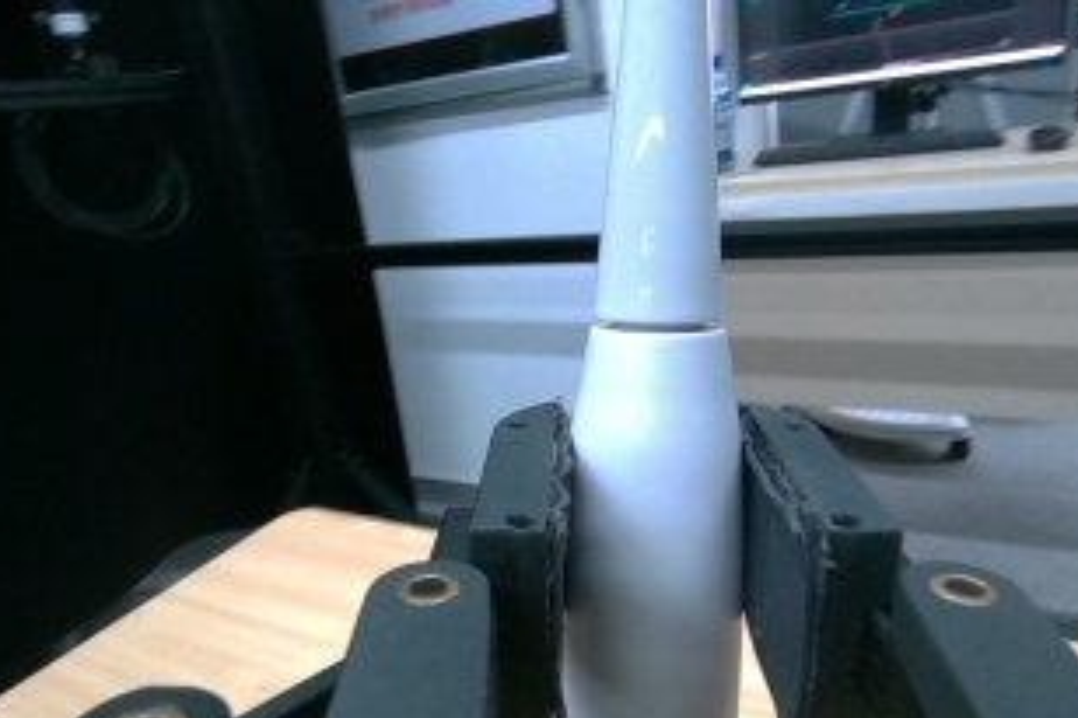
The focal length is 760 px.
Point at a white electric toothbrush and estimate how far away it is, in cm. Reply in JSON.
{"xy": [652, 565], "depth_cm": 9.1}
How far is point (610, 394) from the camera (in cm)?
9.2
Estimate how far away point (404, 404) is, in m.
1.816
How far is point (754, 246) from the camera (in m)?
1.046
